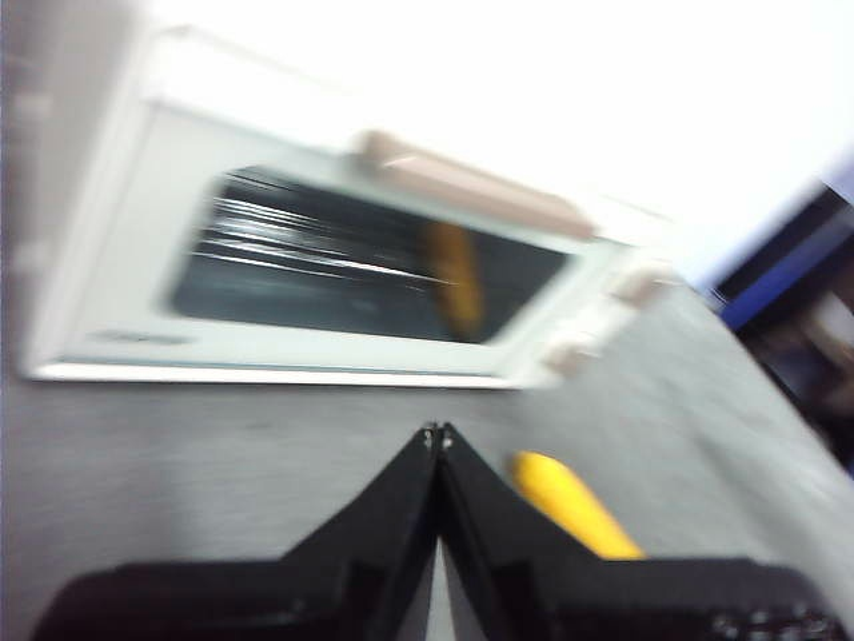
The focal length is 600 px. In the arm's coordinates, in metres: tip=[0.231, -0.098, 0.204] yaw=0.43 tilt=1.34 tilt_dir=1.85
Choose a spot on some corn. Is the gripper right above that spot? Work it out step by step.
Corn: pixel (567, 501)
Spot straight below the gripper: below the picture
Offset right in the picture ≈ 0.200 m
Offset up in the picture ≈ 0.173 m
Picture right, in the arm's axes = (cos(yaw), sin(yaw)) = (cos(0.43), sin(0.43)) = (0.909, 0.417)
Picture up, in the arm's axes = (-sin(yaw), cos(yaw)) = (-0.417, 0.909)
Move = offset right × picture right + offset up × picture up = 0.200 × (0.909, 0.417) + 0.173 × (-0.417, 0.909) = (0.110, 0.241) m
New position = tip + move = (0.231, -0.098) + (0.110, 0.241) = (0.341, 0.143) m
Distance to move = √(0.110² + 0.241²) = 0.265 m
Lined up (within 0.02 m)? 0.265 ≥ 0.02, so no
